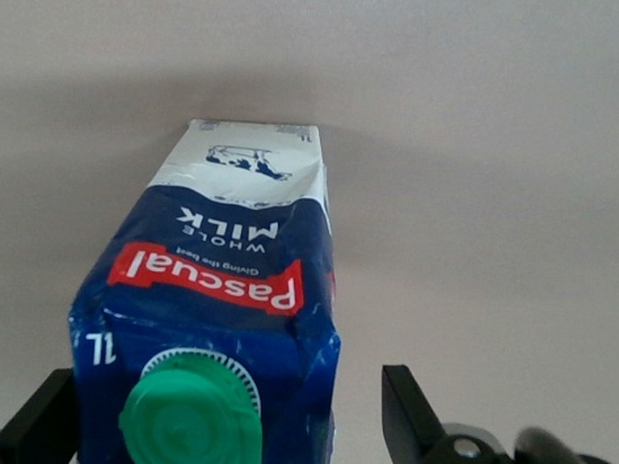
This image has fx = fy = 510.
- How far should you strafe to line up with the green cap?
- Left by 0.7 cm.
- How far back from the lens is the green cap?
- 11.7 cm.
